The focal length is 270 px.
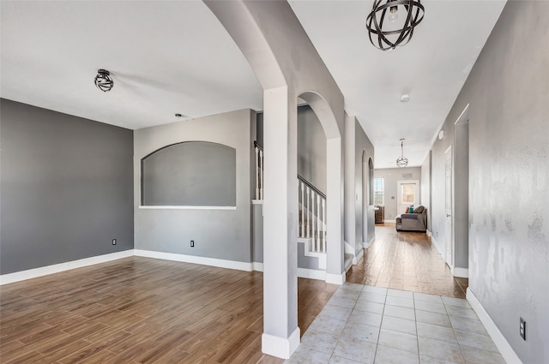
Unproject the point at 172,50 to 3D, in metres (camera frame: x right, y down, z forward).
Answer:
(-1.07, -1.38, 2.83)

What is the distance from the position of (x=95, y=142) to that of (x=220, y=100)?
293cm

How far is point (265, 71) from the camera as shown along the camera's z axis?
2.10 meters

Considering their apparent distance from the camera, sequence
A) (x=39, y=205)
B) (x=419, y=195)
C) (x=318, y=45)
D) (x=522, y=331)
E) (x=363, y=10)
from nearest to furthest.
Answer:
1. (x=522, y=331)
2. (x=363, y=10)
3. (x=318, y=45)
4. (x=39, y=205)
5. (x=419, y=195)

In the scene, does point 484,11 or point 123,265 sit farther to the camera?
point 123,265

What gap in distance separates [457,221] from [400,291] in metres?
1.50

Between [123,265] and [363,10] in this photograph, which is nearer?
[363,10]

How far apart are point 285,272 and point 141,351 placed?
144cm

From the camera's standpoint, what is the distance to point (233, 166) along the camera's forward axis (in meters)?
5.42

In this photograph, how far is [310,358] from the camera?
7.07ft

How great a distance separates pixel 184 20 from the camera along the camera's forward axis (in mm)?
2346

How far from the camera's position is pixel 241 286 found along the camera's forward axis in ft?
12.9

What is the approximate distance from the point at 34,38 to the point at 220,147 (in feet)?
10.8

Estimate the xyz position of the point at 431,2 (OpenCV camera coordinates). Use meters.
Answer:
(1.25, -1.44, 2.15)

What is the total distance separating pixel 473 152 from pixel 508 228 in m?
1.24

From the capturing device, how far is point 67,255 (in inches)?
191

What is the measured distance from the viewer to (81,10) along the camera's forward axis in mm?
2215

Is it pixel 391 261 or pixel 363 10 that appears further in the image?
pixel 391 261

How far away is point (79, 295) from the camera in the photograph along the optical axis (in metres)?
3.66

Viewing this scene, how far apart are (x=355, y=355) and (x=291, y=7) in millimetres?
2935

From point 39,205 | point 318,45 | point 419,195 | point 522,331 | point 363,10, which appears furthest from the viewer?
point 419,195

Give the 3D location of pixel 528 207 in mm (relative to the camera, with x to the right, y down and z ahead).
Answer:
(1663, 168, 1765)

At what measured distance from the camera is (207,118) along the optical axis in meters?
5.22
